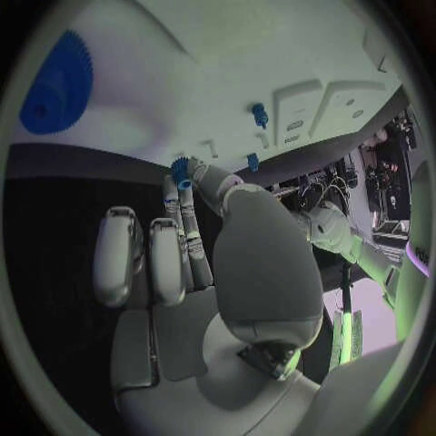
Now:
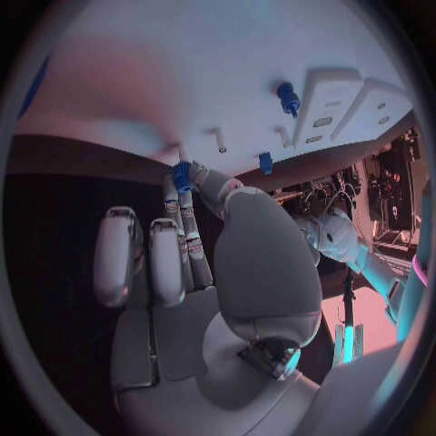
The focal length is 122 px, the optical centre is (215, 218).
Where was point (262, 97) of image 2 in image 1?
[240, 116]
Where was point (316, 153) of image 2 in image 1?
[300, 149]
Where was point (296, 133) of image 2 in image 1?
[275, 136]
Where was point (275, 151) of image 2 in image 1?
[259, 152]
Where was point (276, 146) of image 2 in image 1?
[258, 148]
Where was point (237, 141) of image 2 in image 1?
[226, 147]
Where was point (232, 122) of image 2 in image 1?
[220, 135]
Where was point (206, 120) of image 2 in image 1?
[201, 135]
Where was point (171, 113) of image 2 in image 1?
[176, 133]
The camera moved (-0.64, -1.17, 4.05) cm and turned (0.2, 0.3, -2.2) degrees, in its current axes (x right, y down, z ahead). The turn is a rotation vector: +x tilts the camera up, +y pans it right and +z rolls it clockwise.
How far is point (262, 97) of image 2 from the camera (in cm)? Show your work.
Same point in image 1: (240, 116)
Lens distortion: too large to triangulate
Estimated depth ≈ 7.3 cm
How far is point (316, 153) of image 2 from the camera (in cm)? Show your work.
Same point in image 1: (300, 149)
Lens distortion: too large to triangulate
Estimated depth ≈ 17.9 cm
